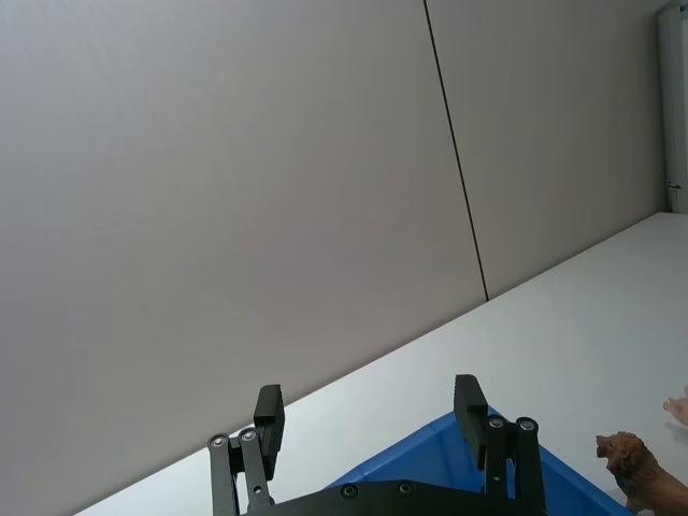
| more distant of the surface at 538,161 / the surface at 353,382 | The surface at 538,161. |
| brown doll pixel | 644,472 |
